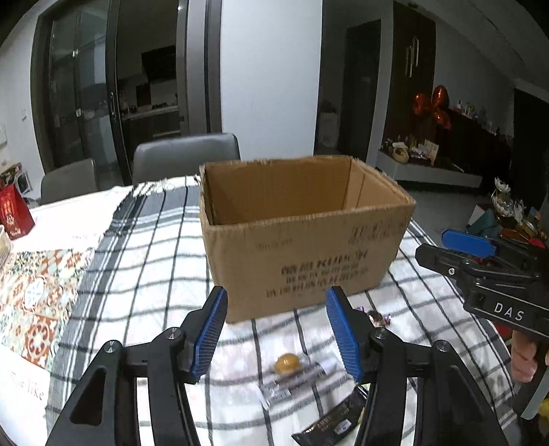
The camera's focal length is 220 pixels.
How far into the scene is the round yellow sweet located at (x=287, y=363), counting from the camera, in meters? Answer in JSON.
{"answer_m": 0.202}
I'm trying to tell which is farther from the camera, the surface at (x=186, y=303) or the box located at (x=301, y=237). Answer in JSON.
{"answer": "surface at (x=186, y=303)"}
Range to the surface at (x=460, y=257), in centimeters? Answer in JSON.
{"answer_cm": 11.3}
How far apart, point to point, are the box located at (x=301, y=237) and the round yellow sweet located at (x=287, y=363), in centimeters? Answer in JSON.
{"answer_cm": 13.6}
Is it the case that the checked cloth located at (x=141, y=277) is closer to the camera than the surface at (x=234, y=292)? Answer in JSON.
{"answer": false}
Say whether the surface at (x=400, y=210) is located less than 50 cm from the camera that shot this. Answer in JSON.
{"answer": true}
